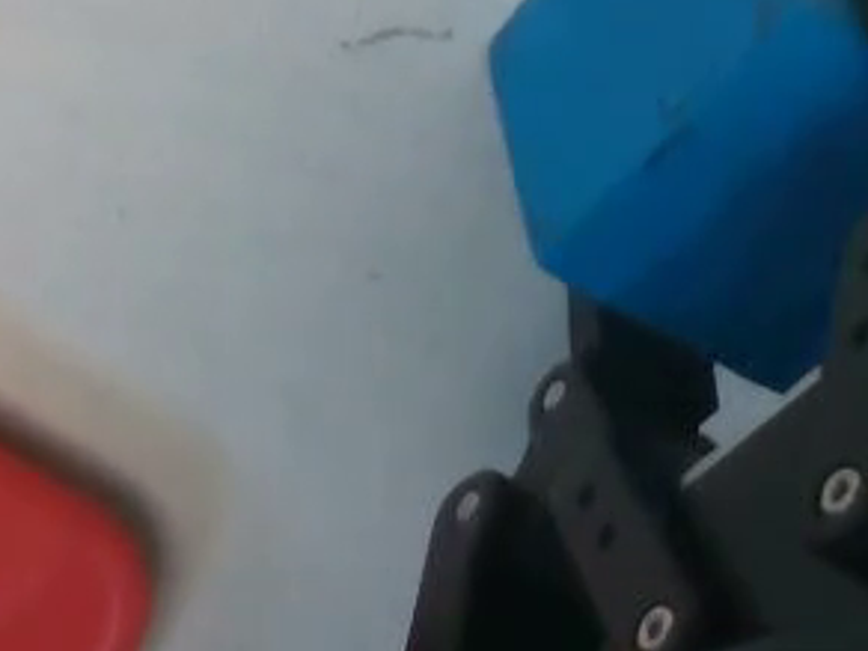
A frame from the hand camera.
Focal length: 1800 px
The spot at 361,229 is 0mm above the work surface.
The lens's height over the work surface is 222mm.
